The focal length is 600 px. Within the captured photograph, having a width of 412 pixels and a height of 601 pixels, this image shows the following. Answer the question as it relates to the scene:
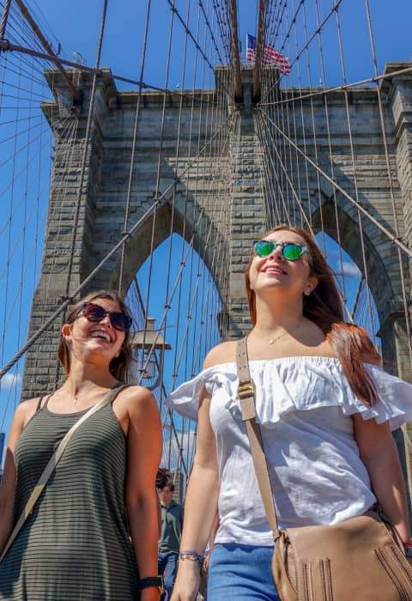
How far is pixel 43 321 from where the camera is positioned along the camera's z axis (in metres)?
9.12

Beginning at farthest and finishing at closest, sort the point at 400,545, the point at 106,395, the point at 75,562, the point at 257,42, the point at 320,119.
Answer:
the point at 320,119, the point at 257,42, the point at 106,395, the point at 75,562, the point at 400,545

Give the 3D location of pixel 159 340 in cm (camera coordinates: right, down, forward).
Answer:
(-89, 76, 1138)

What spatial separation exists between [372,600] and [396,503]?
0.27 metres

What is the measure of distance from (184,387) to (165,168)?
9.45m

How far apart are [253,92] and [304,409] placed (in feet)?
31.0

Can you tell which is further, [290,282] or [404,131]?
[404,131]

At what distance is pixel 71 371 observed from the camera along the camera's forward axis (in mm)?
1890

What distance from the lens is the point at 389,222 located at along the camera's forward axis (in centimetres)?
995

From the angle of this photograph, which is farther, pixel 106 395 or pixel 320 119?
pixel 320 119

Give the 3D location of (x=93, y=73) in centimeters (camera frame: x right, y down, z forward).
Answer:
(-95, -192, 507)

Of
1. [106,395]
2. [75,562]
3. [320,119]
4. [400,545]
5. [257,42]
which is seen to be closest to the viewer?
[400,545]

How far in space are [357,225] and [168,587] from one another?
7565mm

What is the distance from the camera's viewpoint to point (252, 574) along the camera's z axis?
3.93ft

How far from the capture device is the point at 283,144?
10094 millimetres

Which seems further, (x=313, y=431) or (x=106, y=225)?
(x=106, y=225)

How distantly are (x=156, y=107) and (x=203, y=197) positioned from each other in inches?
81.8

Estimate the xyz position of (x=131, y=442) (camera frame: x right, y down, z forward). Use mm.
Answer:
(-199, 380, 1604)

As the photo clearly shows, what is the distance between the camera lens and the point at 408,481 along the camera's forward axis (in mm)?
8289

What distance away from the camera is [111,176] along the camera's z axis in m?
10.7

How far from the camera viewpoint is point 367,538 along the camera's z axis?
1.14 meters

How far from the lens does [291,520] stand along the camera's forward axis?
4.02ft

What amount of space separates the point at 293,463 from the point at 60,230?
8.96 meters
